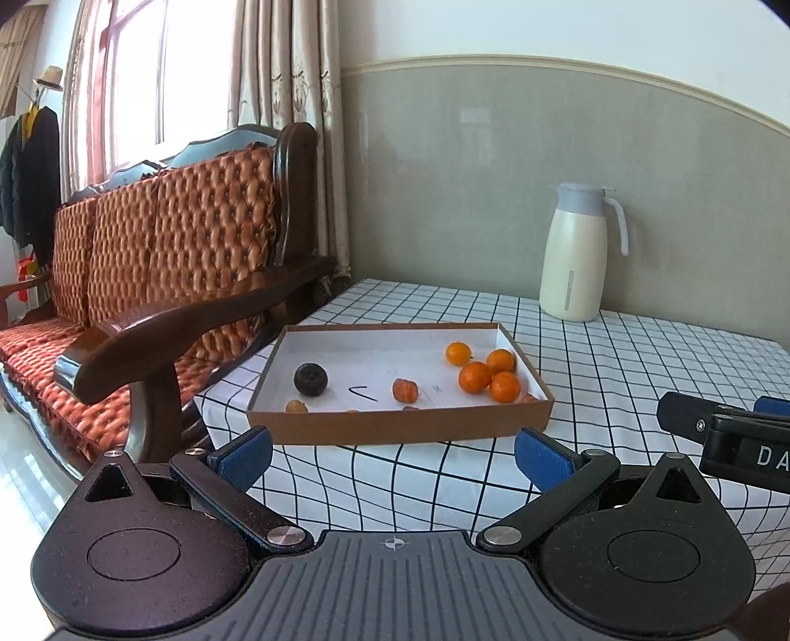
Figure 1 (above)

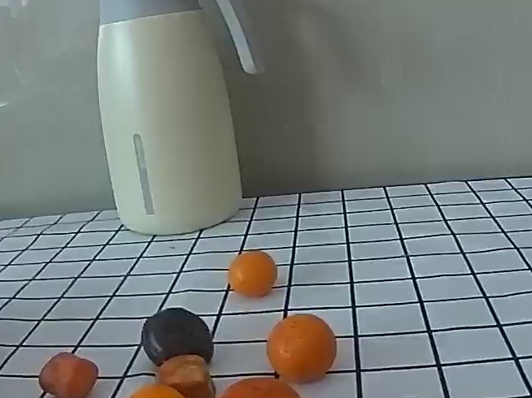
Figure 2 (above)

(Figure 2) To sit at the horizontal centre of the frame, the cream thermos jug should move right.
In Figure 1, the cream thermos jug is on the right.
